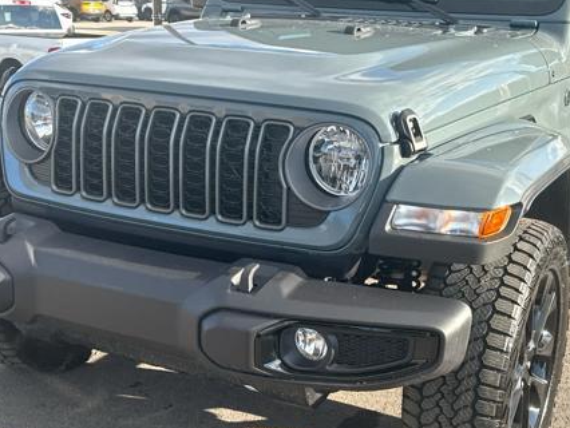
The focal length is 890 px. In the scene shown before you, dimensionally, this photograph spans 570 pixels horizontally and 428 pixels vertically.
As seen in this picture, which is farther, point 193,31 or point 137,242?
point 193,31

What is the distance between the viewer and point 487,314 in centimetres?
258

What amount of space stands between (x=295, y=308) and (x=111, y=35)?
5.89 feet

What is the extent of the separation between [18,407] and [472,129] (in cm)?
215

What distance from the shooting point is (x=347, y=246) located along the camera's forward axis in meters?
2.58

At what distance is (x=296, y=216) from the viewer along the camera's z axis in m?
2.65

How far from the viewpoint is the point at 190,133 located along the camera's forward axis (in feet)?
9.02

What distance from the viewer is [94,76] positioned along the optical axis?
295 centimetres

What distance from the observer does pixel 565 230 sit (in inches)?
129

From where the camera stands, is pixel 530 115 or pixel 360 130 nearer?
pixel 360 130

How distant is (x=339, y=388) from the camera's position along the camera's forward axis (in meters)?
2.50

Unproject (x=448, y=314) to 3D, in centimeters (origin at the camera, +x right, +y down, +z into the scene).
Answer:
(45, 27, 239)

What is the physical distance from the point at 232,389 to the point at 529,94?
1.75m

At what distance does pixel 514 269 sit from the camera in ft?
8.72

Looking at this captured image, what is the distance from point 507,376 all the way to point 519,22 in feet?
5.73

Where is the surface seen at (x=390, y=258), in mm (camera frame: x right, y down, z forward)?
(322, 138, 2711)

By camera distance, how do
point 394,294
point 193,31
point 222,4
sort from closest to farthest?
point 394,294 < point 193,31 < point 222,4

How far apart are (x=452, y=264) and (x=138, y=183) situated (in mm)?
1034

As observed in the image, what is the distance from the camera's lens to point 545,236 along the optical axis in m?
2.84

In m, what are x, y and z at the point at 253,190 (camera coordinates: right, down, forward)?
(-0.09, -0.07, 2.67)

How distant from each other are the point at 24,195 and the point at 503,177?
1.66 m

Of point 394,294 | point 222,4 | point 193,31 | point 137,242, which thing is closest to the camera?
point 394,294

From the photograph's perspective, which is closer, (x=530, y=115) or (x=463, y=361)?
(x=463, y=361)
